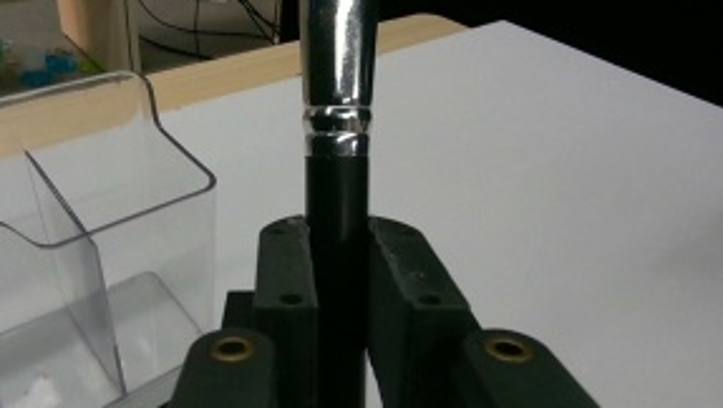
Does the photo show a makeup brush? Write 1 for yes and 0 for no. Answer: 1
